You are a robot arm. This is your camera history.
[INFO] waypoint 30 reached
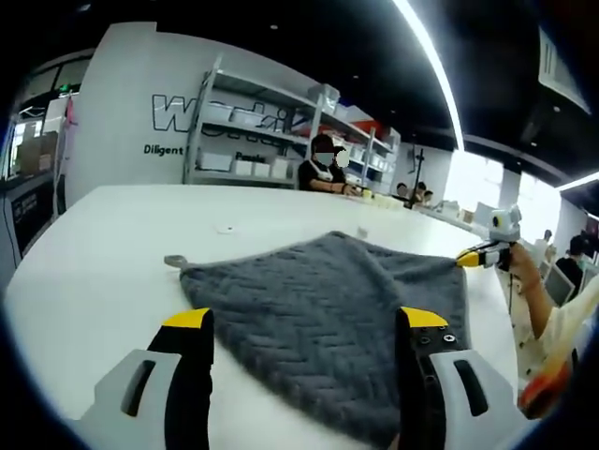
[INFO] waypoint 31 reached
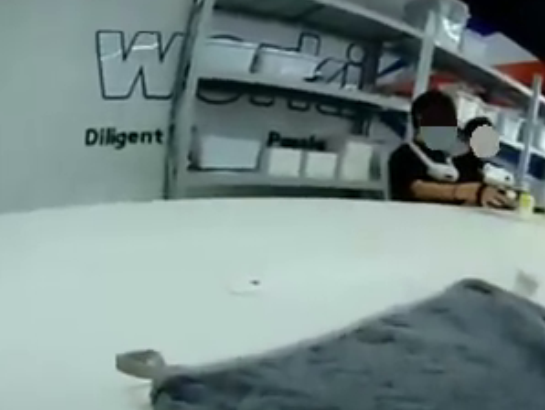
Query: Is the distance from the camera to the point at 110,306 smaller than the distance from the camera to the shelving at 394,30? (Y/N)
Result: Y
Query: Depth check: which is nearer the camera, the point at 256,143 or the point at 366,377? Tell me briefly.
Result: Going with the point at 366,377.
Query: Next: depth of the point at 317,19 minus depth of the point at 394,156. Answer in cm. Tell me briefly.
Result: 82.7 centimeters more distance.
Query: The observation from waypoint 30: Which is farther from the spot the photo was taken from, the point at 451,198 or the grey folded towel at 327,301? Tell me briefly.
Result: That would be the point at 451,198.
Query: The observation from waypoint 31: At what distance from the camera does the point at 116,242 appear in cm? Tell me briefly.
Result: Roughly 56.6 centimeters.
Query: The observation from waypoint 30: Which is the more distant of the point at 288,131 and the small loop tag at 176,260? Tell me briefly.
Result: It would be the point at 288,131.
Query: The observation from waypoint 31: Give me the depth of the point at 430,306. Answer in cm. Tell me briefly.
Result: It's roughly 32.2 centimeters from the lens.
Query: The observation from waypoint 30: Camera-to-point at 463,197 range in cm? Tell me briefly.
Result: The point at 463,197 sits about 426.6 centimeters away.
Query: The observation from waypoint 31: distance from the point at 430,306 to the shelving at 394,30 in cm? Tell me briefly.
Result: ~254.4 centimeters
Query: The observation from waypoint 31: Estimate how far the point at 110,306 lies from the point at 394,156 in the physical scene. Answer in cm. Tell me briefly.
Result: It's about 157.5 centimeters.
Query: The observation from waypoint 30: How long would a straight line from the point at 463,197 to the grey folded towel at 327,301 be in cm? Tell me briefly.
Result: It's about 610.9 centimeters.
